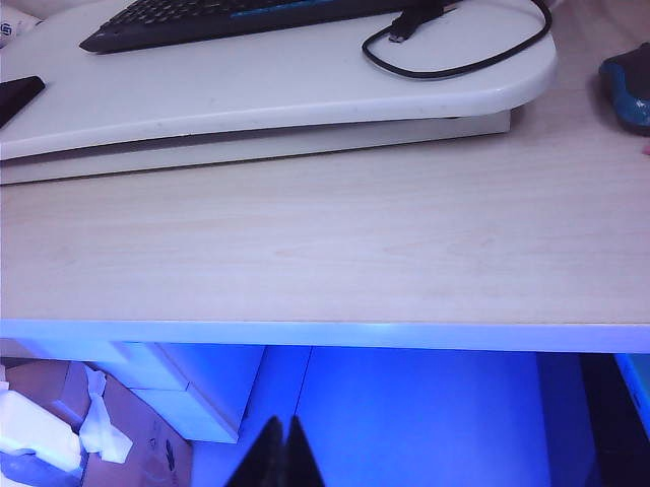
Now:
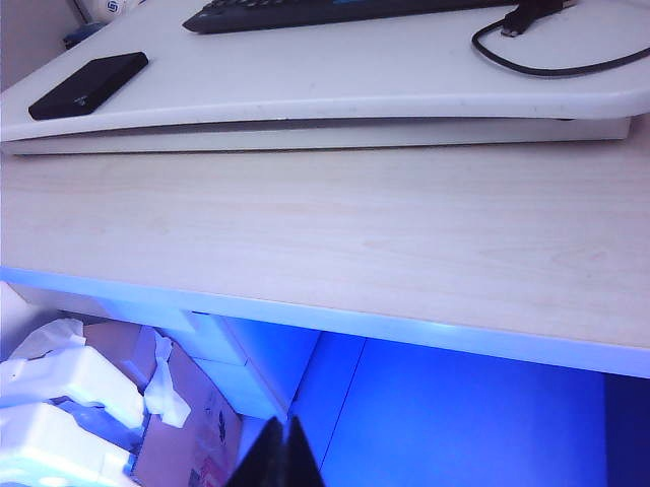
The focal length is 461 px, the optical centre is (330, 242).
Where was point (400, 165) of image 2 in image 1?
[307, 173]
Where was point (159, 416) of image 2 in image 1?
[98, 454]
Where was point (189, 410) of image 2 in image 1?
[131, 443]
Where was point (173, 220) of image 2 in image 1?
[79, 249]
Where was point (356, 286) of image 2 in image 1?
[269, 296]
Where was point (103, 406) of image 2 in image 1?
[34, 452]
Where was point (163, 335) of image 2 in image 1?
[94, 369]
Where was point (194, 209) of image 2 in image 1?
[101, 235]
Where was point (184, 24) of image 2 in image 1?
[81, 45]
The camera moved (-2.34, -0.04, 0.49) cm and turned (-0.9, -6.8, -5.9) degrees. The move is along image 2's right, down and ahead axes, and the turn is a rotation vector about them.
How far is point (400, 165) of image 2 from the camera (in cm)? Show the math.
Match in image 1: (307, 173)
Lens distortion: small
Corrected for the turn = (307, 173) rotated by (0.9, 6.8, 5.9) degrees = (369, 166)
Parallax in x = 369 - 400 = -31 px
Pixels from centre = 369 - 330 = 39 px
Depth = (focal length · move right - pixels from centre · move ahead) / parallax = (461 · (-2.34) - 39 · 0.49) / (-31) = (-1078.74 - 19.11) / (-31) = -1097.85 / (-31) = 35.4 cm
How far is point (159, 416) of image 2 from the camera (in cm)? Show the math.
Match in image 1: (98, 454)
Lens distortion: small
Corrected for the turn = (98, 454) rotated by (0.9, 6.8, 5.9) degrees = (146, 414)
Parallax in x = 146 - 159 = -13 px
Pixels from centre = 146 - 330 = -184 px
Depth = (focal length · move right - pixels from centre · move ahead) / parallax = (461 · (-2.34) - (-184) · 0.49) / (-13) = (-1078.74 - (-90.16)) / (-13) = -988.58 / (-13) = 76.0 cm
